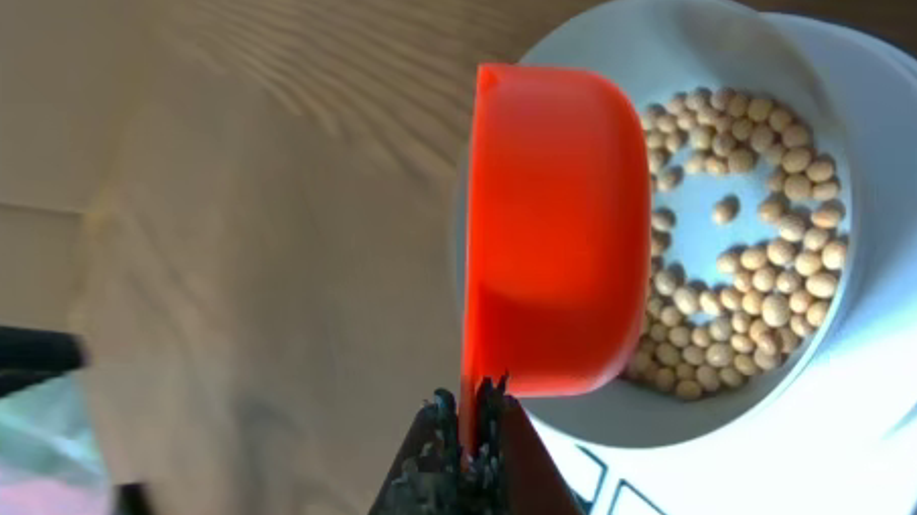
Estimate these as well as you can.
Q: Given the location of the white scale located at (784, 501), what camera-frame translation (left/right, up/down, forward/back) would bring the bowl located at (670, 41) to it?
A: 34 mm to the right; 131 mm down; 3 mm forward
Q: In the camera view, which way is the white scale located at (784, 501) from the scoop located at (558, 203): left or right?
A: right
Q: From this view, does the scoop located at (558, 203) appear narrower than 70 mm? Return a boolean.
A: true
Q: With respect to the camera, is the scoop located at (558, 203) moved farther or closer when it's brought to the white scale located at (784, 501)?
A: farther
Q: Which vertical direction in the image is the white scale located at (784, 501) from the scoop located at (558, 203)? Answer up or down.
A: down
